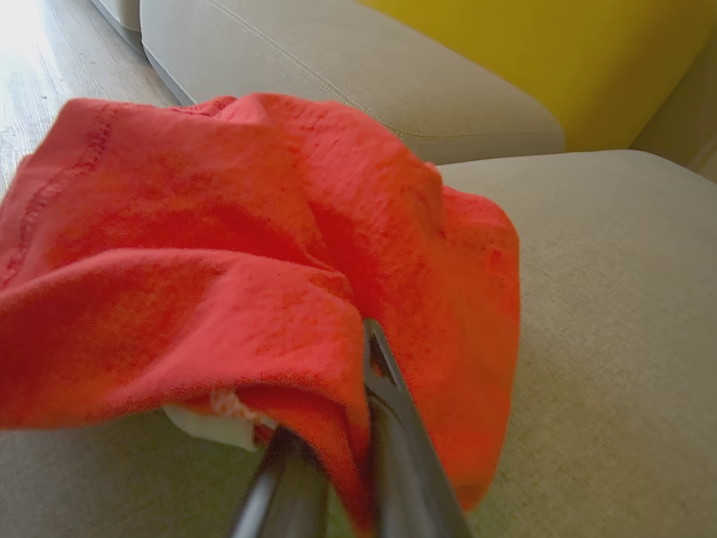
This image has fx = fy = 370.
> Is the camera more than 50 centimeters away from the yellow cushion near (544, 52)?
Yes.
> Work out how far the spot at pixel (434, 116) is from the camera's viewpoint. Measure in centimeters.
I'd estimate 53.9 centimeters.
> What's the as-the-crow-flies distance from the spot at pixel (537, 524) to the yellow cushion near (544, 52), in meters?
roughly 0.966 meters
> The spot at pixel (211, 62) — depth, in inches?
Depth: 30.3 inches.
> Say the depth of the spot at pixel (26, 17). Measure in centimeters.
Approximately 131.0 centimeters.
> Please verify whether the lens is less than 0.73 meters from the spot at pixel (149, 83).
No.
